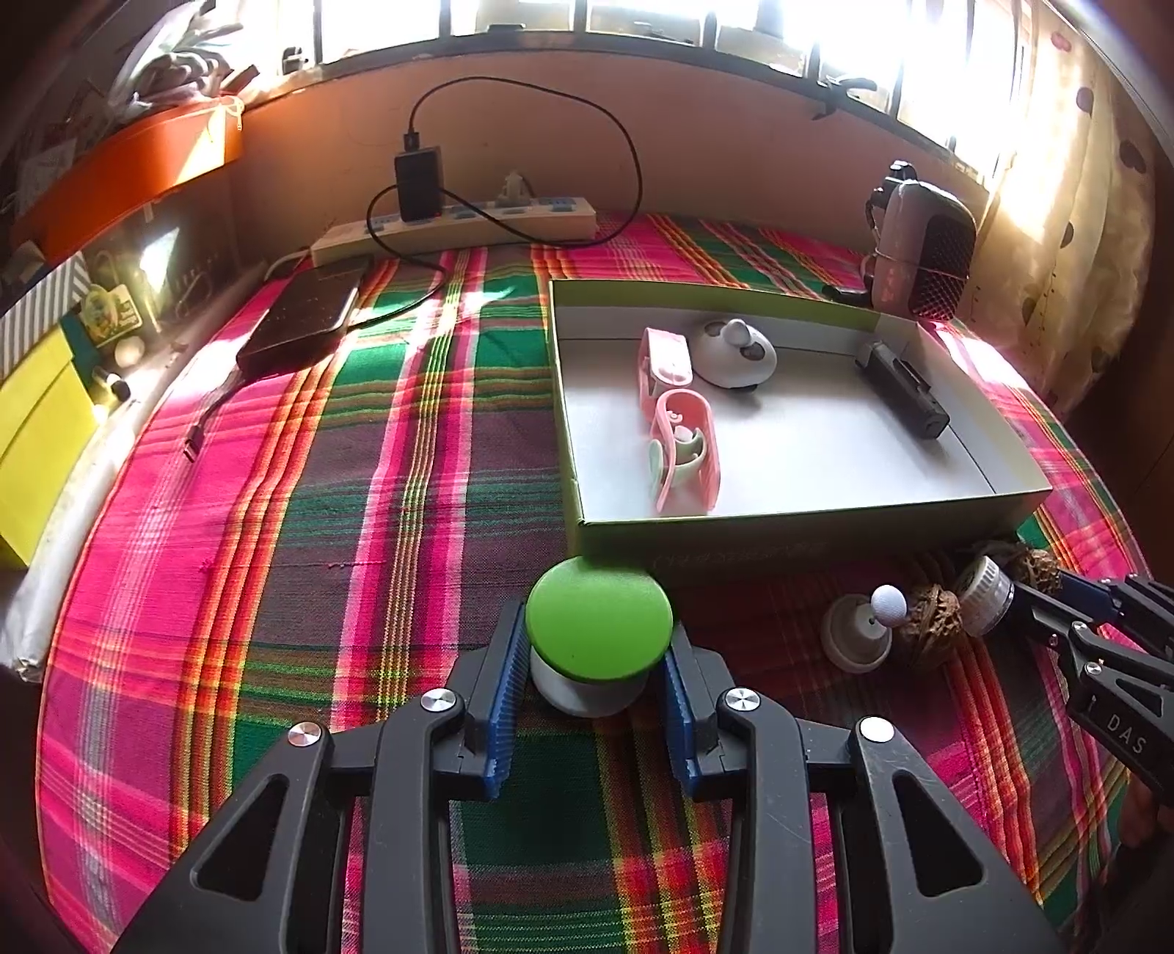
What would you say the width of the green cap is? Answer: approximately 0.033 metres
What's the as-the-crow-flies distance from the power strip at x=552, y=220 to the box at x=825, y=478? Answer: approximately 0.303 metres
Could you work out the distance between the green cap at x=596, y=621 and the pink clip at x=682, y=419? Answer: approximately 0.097 metres
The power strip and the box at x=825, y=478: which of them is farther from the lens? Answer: the power strip
